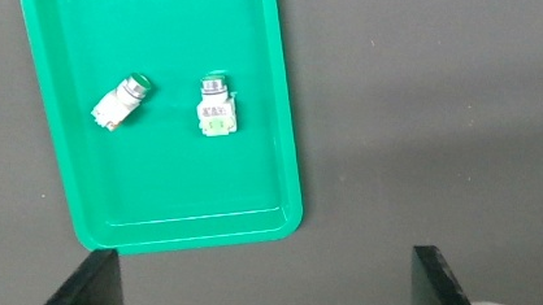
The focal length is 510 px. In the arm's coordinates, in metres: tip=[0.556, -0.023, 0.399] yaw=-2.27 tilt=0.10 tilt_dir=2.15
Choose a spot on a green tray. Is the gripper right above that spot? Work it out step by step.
Green tray: at (179, 14)
Where the gripper would land: (301, 80)
Error right in the image ≈ -0.130 m
Error up in the image ≈ 0.075 m
Image right, in the arm's axes = (cos(yaw), sin(yaw)) = (cos(-2.27), sin(-2.27)) = (-0.644, -0.765)
Image up, in the arm's axes = (-sin(yaw), cos(yaw)) = (0.765, -0.644)
Move = error right * image right + error up * image up = -0.130 * (-0.644, -0.765) + 0.075 * (0.765, -0.644) = (0.141, 0.051) m
Target = tip + move = (0.556, -0.023) + (0.141, 0.051) = (0.697, 0.028) m
Length of the move = sqrt(0.141^2 + 0.051^2) = 0.150 m
Lined up (within 0.02 m)? 0.150 >= 0.02, so no
